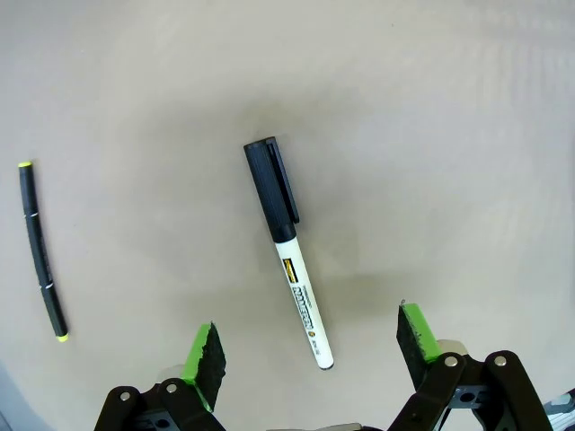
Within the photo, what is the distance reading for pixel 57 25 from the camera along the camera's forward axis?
0.140m

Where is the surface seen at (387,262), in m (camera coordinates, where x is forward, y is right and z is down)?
(0.170, 0.055, 0.025)

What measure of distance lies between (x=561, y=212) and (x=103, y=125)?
28.3cm

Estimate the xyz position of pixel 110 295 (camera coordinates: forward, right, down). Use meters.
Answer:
(0.186, -0.114, 0.051)

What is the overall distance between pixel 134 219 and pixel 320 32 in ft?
0.461

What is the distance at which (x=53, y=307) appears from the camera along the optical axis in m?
0.187

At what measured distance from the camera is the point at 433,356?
9.3cm

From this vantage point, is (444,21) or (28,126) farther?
(28,126)

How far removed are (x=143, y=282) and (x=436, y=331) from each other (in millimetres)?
184

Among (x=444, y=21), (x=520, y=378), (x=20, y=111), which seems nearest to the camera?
(x=520, y=378)

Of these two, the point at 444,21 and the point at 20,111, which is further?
the point at 20,111

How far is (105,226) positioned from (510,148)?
238mm

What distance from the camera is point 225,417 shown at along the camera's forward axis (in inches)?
8.33

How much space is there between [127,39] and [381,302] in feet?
0.674

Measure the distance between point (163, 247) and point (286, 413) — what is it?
0.482 feet

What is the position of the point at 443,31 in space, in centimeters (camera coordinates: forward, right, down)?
(13.5, 8.1, -9.6)

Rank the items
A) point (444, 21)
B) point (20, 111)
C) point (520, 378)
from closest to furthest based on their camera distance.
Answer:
point (520, 378), point (444, 21), point (20, 111)

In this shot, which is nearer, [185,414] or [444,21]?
[185,414]

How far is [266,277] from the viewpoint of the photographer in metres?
0.176

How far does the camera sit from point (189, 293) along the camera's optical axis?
18.1 centimetres

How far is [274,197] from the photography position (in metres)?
0.155

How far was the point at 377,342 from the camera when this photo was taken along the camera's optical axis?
0.606 feet

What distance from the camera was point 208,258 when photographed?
175 millimetres
